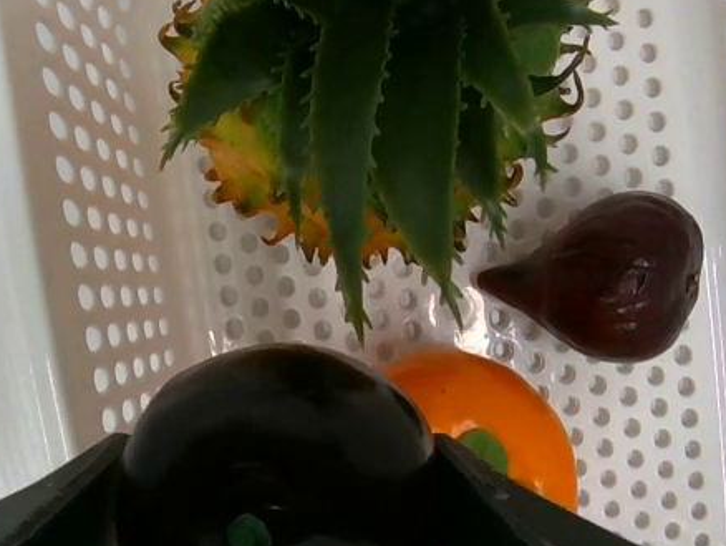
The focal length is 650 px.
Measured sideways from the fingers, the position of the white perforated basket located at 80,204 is 6cm left.
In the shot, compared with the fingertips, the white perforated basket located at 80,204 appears higher.
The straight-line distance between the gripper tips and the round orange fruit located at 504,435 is 7cm.
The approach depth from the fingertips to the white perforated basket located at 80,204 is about 7cm.
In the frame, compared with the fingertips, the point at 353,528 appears lower.
